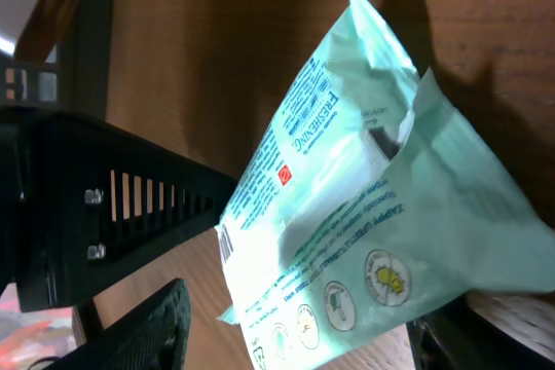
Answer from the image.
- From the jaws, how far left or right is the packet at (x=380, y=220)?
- Right 2.1 centimetres.
